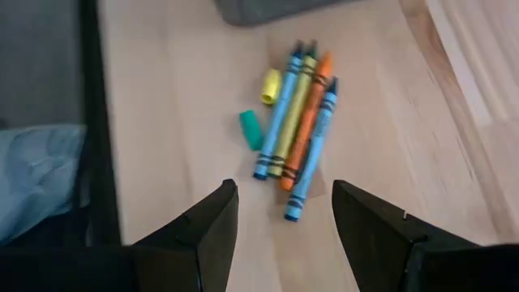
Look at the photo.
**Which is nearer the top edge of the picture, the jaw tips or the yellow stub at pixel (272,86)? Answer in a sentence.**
The yellow stub at pixel (272,86) is nearer the top of the picture than the jaw tips.

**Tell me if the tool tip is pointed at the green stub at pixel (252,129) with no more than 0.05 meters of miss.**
yes

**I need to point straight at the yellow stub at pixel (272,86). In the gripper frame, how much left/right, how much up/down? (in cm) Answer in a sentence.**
To line the gripper up with the yellow stub at pixel (272,86) in its own frame, it should move 0.6 centimeters left and 3.3 centimeters up.

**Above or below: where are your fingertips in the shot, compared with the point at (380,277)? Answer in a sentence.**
In the shot, the fingertips are above the point at (380,277).

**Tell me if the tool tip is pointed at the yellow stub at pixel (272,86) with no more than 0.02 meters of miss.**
no

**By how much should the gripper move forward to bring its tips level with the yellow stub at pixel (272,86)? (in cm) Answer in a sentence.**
The axial distance from the jaws to the yellow stub at pixel (272,86) is 7.1 centimeters.

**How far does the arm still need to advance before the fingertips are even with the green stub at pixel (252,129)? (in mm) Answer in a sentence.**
Measured along the approach axis, the fingertips are short of the green stub at pixel (252,129) by 61 millimeters.

